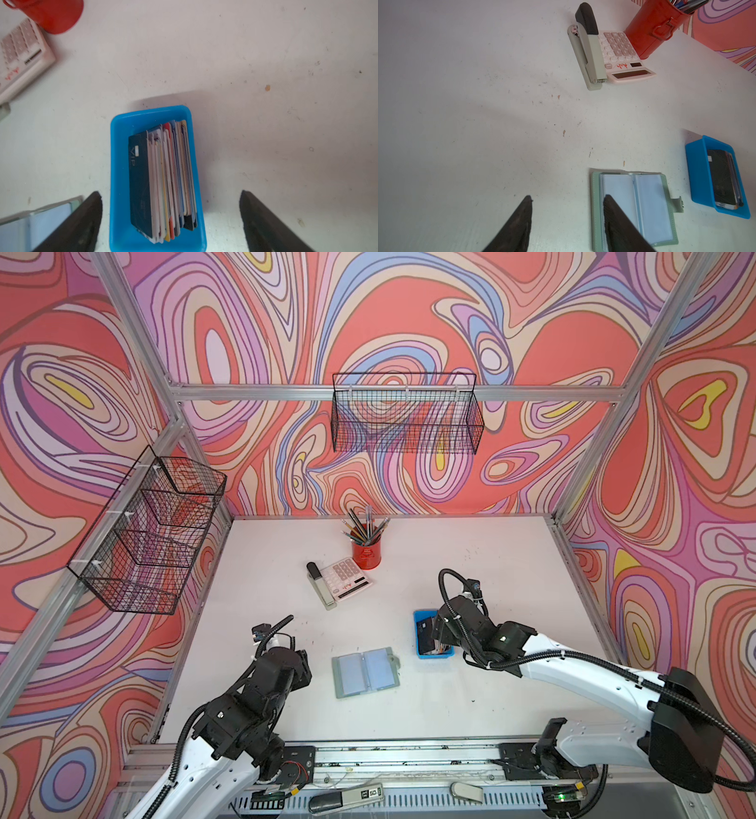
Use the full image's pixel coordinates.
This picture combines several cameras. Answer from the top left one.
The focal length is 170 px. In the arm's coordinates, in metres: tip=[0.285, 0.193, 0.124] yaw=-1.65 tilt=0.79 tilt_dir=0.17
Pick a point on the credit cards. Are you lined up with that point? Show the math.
Credit cards: pixel (162, 178)
Going straight down, the gripper lands at: (184, 183)
Offset right in the picture ≈ -0.022 m
Offset up in the picture ≈ 0.003 m
Picture right, in the arm's axes = (cos(yaw), sin(yaw)) = (cos(-1.65), sin(-1.65)) = (-0.079, -0.997)
Picture up, in the arm's axes = (-sin(yaw), cos(yaw)) = (0.997, -0.079)
Move = offset right × picture right + offset up × picture up = -0.022 × (-0.079, -0.997) + 0.003 × (0.997, -0.079) = (0.005, 0.022) m
New position = tip + move = (0.285, 0.193) + (0.005, 0.022) = (0.290, 0.215) m
Distance to move = √(0.005² + 0.022²) = 0.023 m
Lined up (within 0.02 m)? 0.023 ≥ 0.02, so no
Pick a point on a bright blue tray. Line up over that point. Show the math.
Bright blue tray: pixel (117, 163)
Going straight down, the gripper lands at: (184, 183)
Offset right in the picture ≈ -0.075 m
Offset up in the picture ≈ 0.017 m
Picture right, in the arm's axes = (cos(yaw), sin(yaw)) = (cos(-1.65), sin(-1.65)) = (-0.079, -0.997)
Picture up, in the arm's axes = (-sin(yaw), cos(yaw)) = (0.997, -0.079)
Move = offset right × picture right + offset up × picture up = -0.075 × (-0.079, -0.997) + 0.017 × (0.997, -0.079) = (0.023, 0.073) m
New position = tip + move = (0.285, 0.193) + (0.023, 0.073) = (0.308, 0.266) m
Distance to move = √(0.023² + 0.073²) = 0.077 m
Lined up before the move (within 0.02 m)? 0.077 ≥ 0.02, so no
